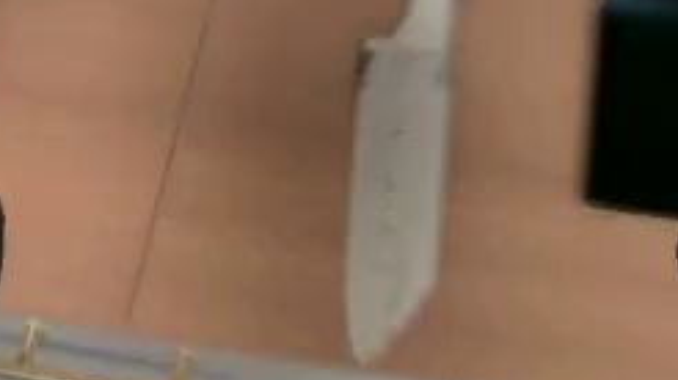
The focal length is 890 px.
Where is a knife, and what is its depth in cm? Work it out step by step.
Location: (392, 183)
Edge pixels: (356, 103), (449, 111)
Size in pixels = sqrt((449 - 356)^2 + (111 - 103)^2) = 93 px
True size ≈ 4.5 cm
Distance = focal length * true size / size in pixels = 890 * 4.5 / 93 = 43.1 cm
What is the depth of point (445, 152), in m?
0.421
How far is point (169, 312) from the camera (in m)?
0.401
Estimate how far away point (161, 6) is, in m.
0.464
